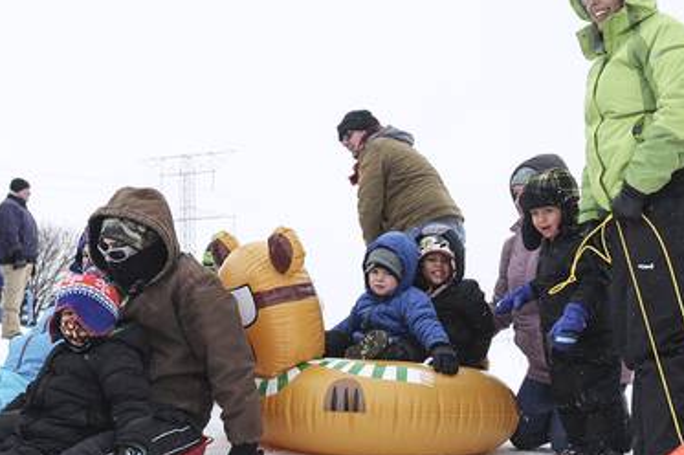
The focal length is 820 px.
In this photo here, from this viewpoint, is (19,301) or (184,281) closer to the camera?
(184,281)

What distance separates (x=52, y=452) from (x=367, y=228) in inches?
98.1

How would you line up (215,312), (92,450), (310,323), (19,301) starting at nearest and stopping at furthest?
1. (92,450)
2. (215,312)
3. (310,323)
4. (19,301)

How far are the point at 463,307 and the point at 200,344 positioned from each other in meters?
1.48

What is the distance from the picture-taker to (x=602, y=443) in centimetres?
348

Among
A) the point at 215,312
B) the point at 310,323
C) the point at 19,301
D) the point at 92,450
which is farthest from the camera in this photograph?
the point at 19,301

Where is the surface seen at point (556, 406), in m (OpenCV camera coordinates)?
(0.97, 0.81, 3.70)

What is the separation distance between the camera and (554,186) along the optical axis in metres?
3.80

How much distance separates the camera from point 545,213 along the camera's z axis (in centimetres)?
377

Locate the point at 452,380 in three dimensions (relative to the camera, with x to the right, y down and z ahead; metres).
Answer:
(0.49, 0.68, 3.62)

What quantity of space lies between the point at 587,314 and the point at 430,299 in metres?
0.91

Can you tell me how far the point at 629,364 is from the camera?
9.33ft

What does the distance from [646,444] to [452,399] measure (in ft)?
3.14

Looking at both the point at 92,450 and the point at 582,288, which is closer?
the point at 92,450

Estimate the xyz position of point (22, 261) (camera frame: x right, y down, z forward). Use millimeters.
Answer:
(-3748, 403, 9689)

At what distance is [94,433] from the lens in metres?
2.88

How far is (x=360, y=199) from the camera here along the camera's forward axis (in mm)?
4903

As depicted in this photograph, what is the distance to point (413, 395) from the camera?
3.49 meters

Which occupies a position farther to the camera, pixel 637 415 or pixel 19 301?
pixel 19 301

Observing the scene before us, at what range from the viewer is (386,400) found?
136 inches

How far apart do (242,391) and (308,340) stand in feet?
2.39

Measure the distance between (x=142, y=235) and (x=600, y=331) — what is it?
6.44ft

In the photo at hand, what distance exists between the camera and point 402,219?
4777mm
